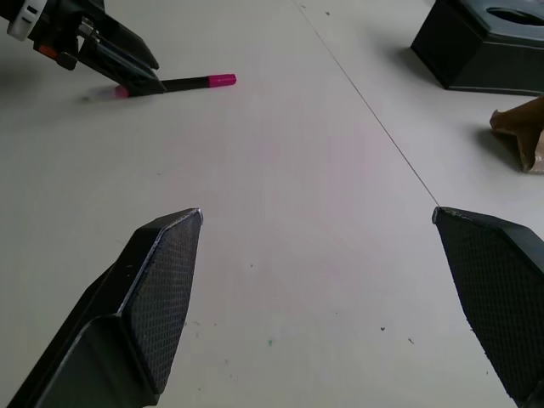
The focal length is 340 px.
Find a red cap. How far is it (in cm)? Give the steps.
Pixel: (225, 80)
Edge pixels: (209, 81), (236, 79)
Span in pixels = sqrt((236 - 209)^2 + (81 - 79)^2) = 27 px
Physical span ≈ 3.1 cm
Distance = focal length * physical span / span in pixels = 340 * 3.1 / 27 = 39.0 cm
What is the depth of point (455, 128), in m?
0.407
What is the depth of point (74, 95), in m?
0.314
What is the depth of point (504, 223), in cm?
7.7
